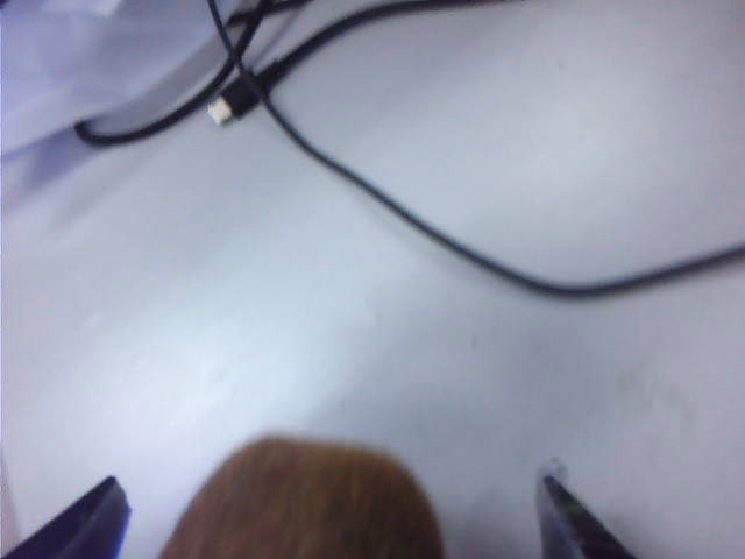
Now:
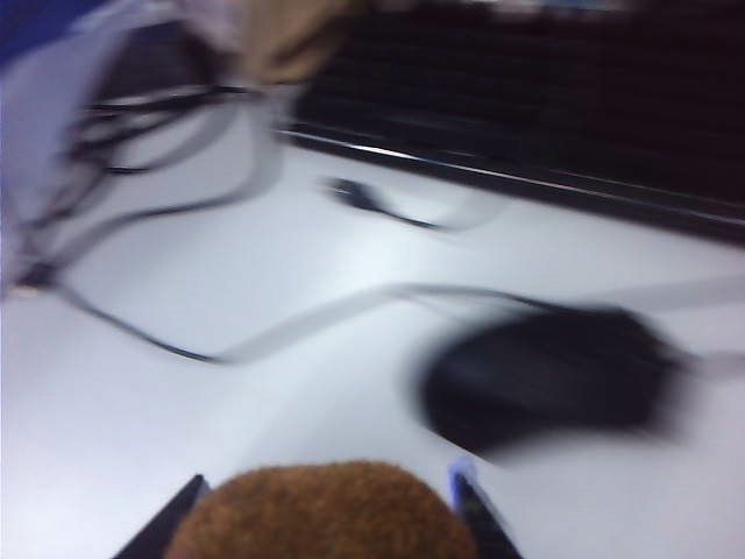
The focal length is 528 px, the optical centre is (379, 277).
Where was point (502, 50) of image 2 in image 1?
out of view
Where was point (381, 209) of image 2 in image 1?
out of view
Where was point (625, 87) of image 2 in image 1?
out of view
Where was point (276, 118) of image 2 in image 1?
out of view
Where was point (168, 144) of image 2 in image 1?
out of view
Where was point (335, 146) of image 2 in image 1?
out of view
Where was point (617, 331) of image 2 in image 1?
out of view
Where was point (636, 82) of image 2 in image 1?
out of view
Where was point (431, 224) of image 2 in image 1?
out of view
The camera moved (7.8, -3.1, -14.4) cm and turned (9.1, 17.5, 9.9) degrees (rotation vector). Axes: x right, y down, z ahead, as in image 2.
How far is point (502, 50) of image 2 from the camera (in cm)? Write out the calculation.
In image 1: out of view, so can't triangulate
Depth ≈ 33.6 cm
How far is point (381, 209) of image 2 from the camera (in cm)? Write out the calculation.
In image 1: out of view, so can't triangulate
Depth ≈ 33.0 cm
